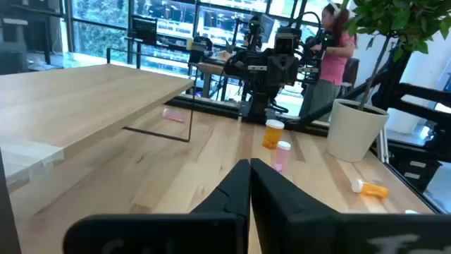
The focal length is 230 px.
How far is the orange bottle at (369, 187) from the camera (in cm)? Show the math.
Physical size ≈ 7.1 cm
Edges: (352, 184), (388, 192)
Apparent size = √((388 - 352)² + (192 - 184)²) = 37 px
Distance from the camera = focal length · physical size / apparent size = 230 · 7.1 / 37 = 44.1 cm
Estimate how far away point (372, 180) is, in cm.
52.0
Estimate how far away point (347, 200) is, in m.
0.431
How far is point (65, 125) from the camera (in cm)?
19.6
